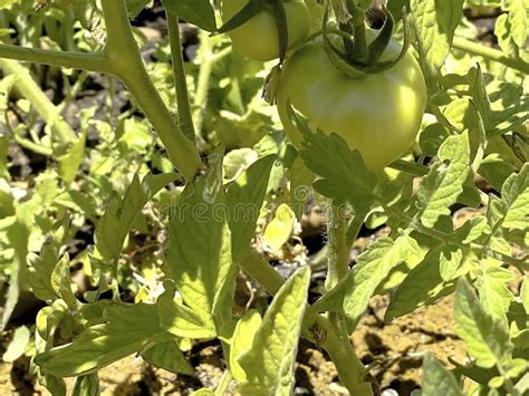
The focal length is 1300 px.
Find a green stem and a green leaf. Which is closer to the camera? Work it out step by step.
Green stem: at (180, 77), depth ~ 66.1 cm
Green leaf: at (203, 247), depth ~ 59.4 cm
Depths: 59.4 < 66.1
Closer to the camera: green leaf
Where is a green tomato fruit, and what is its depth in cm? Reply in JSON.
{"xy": [355, 103], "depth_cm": 59.4}
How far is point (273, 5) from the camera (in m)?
0.603
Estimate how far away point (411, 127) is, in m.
0.606
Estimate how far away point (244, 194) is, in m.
0.626
